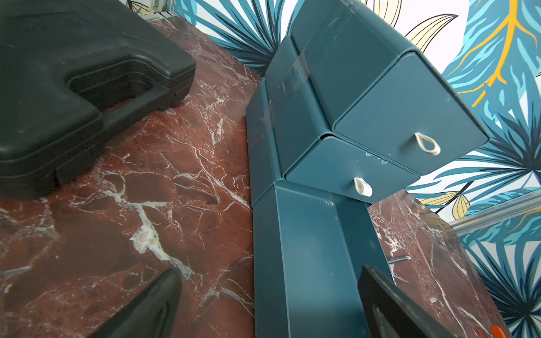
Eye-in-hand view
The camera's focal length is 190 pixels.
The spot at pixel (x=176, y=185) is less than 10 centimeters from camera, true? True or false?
false
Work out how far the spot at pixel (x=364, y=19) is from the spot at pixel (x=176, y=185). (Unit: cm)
roughly 24.2 centimeters
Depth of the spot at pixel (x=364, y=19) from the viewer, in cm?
Depth: 15.5 centimeters.
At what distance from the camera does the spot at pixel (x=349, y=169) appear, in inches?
Its depth is about 8.5 inches.
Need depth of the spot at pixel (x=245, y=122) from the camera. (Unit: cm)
36.7 centimeters from the camera.
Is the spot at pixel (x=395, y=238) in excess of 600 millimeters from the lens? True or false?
false
